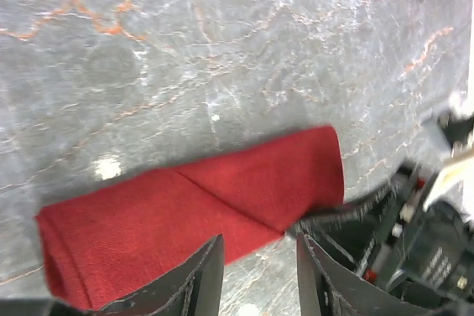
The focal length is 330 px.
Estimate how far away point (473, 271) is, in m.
0.221
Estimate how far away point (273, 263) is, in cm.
32.8
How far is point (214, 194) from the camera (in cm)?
25.5
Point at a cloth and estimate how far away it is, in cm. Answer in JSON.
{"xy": [113, 238], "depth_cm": 20.7}
